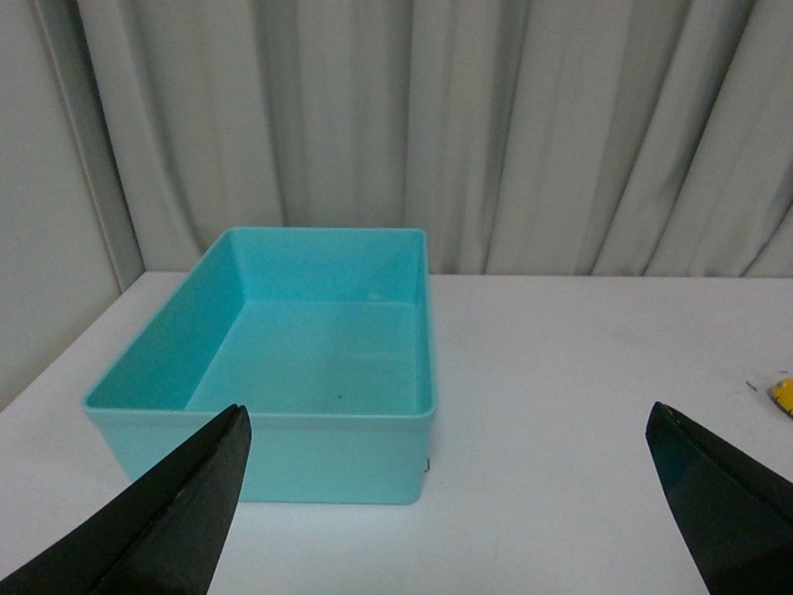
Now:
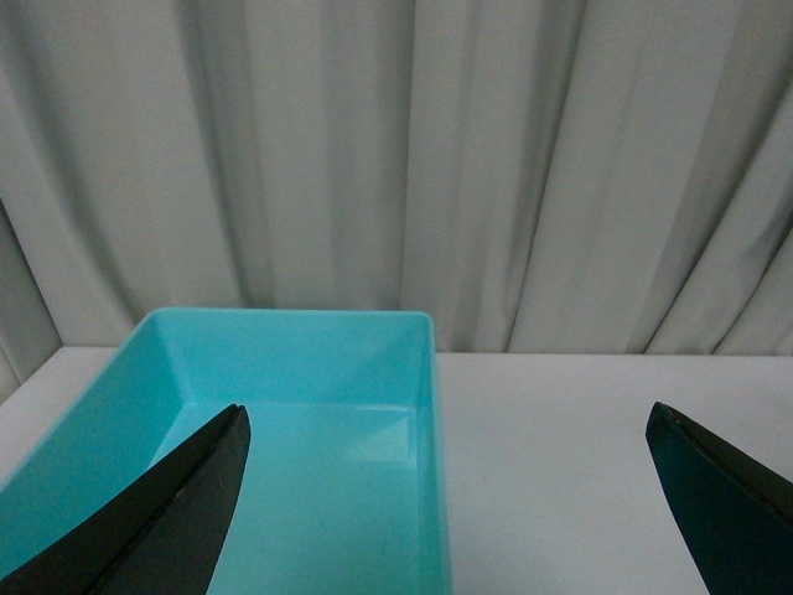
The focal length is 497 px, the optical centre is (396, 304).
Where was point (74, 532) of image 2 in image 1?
on the gripper
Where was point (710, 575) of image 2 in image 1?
on the gripper
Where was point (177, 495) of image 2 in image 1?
on the gripper
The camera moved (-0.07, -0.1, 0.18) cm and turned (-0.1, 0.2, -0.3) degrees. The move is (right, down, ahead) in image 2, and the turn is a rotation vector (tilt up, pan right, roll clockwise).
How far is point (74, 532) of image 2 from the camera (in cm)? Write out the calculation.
In image 1: it moves with the camera, so can't triangulate
Depth by eye ≈ 6.6 cm
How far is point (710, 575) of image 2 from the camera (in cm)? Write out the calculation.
In image 1: it moves with the camera, so can't triangulate
Depth by eye ≈ 8.4 cm
